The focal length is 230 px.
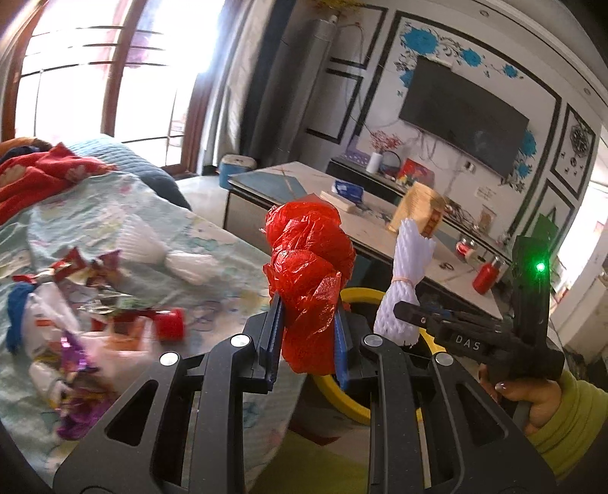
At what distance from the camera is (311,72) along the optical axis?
1.847 meters

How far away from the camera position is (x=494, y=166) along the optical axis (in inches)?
62.14

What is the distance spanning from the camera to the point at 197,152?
1889 millimetres

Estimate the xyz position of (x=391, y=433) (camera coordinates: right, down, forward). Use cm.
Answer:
(2.1, 4.7, 4.0)

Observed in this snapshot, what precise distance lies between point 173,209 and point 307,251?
1.126ft

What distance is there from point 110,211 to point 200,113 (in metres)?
1.838

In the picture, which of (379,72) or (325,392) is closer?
(325,392)

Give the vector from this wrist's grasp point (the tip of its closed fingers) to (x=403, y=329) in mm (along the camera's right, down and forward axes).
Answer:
(103, 56, 85)

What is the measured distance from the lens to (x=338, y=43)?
1.863 m

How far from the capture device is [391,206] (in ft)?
4.342

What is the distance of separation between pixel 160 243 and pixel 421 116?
2.322 metres

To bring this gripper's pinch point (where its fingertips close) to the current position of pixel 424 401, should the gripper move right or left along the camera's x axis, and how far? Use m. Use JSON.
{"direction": "right", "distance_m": 0.041}

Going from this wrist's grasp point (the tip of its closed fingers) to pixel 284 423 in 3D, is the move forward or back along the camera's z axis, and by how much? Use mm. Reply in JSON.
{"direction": "forward", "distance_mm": 41}

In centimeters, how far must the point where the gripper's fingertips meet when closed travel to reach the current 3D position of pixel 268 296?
15.6

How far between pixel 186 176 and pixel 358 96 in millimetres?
1893

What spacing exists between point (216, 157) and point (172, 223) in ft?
5.871

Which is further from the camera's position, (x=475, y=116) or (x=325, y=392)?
(x=475, y=116)

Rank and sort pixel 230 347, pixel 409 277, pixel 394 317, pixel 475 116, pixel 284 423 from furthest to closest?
1. pixel 475 116
2. pixel 409 277
3. pixel 394 317
4. pixel 284 423
5. pixel 230 347

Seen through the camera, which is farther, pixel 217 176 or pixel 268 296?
pixel 217 176

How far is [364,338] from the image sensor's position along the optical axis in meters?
0.080

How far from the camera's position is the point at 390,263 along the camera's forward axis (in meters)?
0.781

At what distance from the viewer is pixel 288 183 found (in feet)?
3.569

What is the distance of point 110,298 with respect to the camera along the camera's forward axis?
152mm

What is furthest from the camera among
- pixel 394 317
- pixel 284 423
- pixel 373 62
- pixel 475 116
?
pixel 373 62

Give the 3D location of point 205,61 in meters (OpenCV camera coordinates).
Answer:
(-0.821, -1.507, 1.386)

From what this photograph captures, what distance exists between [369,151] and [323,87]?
2.892 ft

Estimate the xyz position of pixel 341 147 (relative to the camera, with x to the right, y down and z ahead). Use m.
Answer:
(0.397, -1.012, 2.337)
